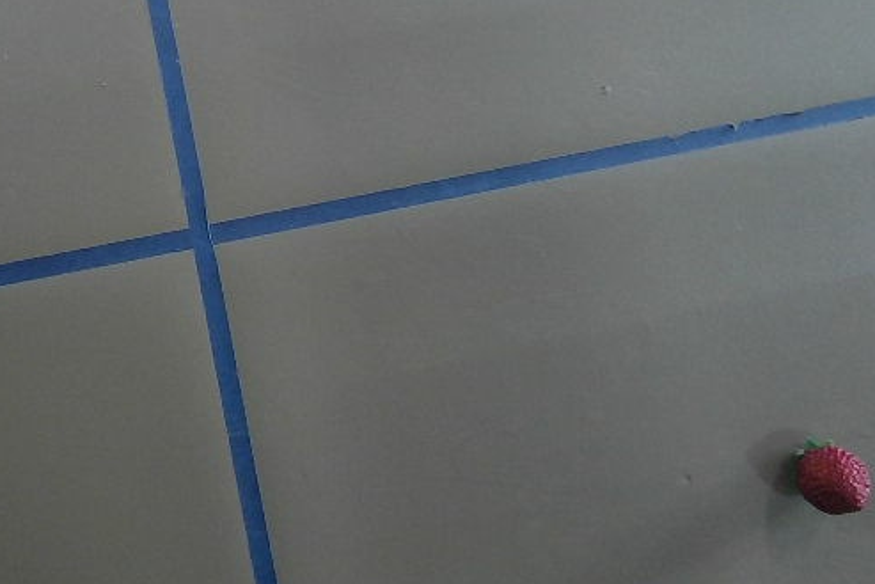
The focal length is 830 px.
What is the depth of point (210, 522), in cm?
37.8
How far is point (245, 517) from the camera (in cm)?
37.9
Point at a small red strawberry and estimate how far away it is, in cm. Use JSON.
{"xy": [836, 485], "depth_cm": 37.1}
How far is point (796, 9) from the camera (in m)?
0.413
